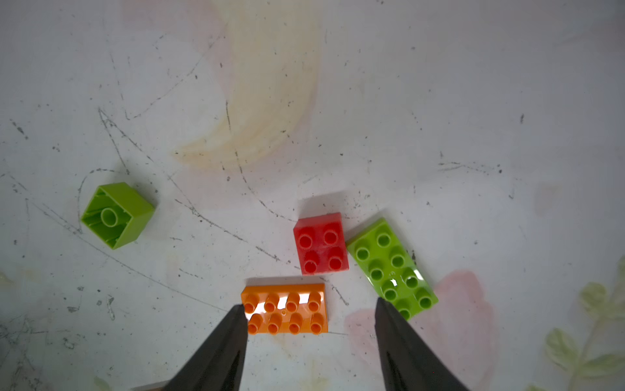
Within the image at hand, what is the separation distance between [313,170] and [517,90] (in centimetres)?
13.1

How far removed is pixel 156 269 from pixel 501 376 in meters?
0.278

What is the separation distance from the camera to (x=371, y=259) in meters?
0.149

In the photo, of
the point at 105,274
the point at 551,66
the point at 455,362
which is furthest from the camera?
the point at 105,274

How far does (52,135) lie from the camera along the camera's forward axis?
0.176m

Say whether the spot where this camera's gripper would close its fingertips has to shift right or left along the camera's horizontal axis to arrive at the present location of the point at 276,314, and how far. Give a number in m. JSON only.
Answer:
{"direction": "left", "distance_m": 0.026}

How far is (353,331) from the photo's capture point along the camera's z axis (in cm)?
17.0

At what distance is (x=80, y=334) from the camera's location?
20.5cm

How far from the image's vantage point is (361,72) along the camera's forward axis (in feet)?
0.459

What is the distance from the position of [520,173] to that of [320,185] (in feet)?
0.414

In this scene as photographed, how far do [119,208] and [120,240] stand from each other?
0.070 feet

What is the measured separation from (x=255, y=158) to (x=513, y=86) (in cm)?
16.7

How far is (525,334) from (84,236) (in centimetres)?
35.1

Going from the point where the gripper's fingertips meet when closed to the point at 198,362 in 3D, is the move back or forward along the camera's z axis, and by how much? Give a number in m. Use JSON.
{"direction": "back", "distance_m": 0.030}

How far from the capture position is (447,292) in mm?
155

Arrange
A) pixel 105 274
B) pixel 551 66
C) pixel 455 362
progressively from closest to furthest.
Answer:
pixel 551 66, pixel 455 362, pixel 105 274

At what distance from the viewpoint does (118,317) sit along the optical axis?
0.197 meters

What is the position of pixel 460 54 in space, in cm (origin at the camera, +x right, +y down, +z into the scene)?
(9.1, -7.7, 13.1)

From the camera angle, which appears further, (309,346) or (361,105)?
(309,346)

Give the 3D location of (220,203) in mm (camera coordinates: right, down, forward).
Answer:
(-68, 9, 167)

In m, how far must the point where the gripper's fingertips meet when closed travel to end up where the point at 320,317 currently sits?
0.074

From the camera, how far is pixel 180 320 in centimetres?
18.8

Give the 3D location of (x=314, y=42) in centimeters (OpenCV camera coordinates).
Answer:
(0.4, -8.9, 14.1)

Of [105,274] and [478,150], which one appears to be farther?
[105,274]

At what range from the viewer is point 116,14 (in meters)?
0.154

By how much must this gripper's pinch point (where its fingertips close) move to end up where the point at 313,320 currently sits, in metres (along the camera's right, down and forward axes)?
(0.002, 0.036, 0.063)

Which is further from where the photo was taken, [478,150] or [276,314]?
[276,314]
